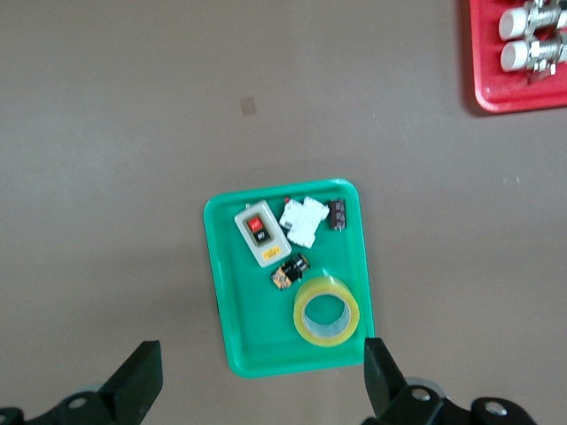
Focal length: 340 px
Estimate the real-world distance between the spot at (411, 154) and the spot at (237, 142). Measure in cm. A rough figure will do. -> approximately 30 centimeters
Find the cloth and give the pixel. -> cloth not visible
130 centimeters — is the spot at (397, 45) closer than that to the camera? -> yes
